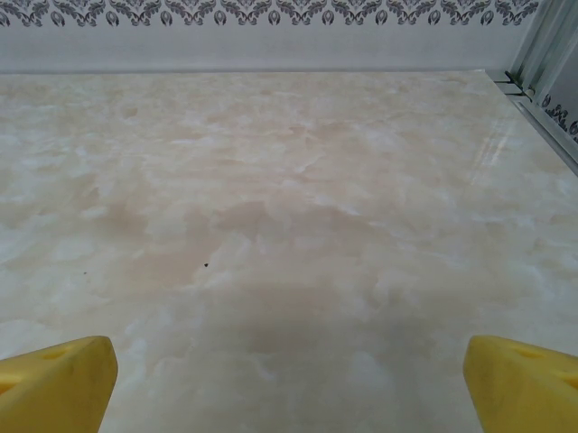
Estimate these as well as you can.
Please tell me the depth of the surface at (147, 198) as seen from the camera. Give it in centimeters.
25.4 cm or so.
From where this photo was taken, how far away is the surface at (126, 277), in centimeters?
20.8 cm from the camera.
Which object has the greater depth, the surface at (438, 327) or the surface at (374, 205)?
The surface at (374, 205), it's more distant.
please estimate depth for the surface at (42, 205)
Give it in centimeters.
Maybe 24.9 cm.
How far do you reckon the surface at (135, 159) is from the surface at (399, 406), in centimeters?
25.2 cm or so.
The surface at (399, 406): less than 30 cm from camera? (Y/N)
Y
